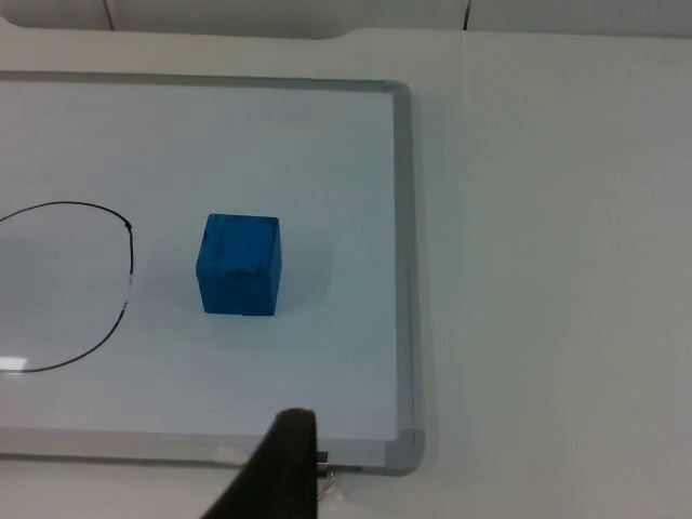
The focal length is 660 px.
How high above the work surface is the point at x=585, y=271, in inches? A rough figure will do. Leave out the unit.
0
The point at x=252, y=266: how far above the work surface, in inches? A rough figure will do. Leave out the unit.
2
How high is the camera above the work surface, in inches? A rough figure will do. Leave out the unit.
15
